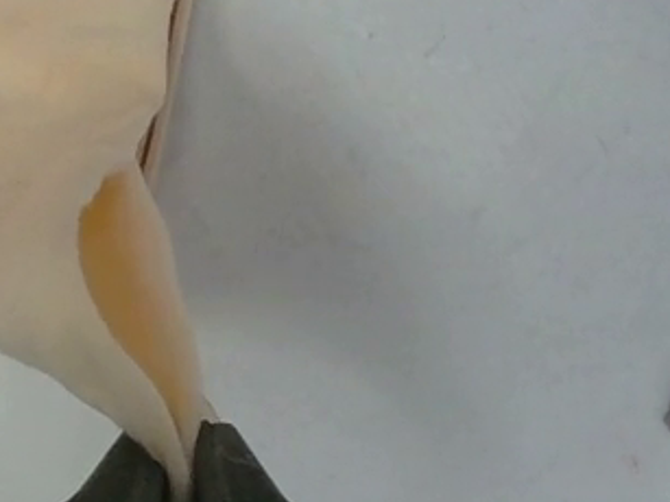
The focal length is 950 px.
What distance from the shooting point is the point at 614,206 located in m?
0.262

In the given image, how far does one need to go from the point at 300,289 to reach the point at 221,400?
41mm

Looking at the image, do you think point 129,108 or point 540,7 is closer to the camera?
point 129,108

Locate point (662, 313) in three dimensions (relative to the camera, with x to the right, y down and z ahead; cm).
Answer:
(9.0, 1.8, 27.9)

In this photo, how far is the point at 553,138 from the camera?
251mm

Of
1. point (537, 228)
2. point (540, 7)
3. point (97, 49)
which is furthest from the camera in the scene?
point (537, 228)

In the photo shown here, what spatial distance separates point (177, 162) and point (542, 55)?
0.302 ft

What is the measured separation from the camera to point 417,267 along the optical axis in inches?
10.25

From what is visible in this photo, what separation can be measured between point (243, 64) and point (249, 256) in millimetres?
51

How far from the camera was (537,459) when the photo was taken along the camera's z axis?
295mm

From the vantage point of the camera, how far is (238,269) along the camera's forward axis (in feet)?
0.827

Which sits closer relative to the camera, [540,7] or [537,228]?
[540,7]

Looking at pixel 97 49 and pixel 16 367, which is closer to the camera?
pixel 97 49

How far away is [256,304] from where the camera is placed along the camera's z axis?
257mm

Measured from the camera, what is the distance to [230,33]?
0.226m

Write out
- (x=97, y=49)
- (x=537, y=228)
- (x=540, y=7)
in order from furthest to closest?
1. (x=537, y=228)
2. (x=540, y=7)
3. (x=97, y=49)

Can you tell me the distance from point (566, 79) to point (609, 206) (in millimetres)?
38

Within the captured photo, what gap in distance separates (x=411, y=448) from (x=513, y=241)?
7.1cm

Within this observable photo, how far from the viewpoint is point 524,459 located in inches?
11.59

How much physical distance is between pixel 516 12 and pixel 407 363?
3.87 inches

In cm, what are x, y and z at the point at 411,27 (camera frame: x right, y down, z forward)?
(1.7, -5.2, 23.3)

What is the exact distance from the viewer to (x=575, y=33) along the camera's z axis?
240 millimetres

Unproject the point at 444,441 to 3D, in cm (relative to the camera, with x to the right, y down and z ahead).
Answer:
(3.2, 5.7, 28.7)
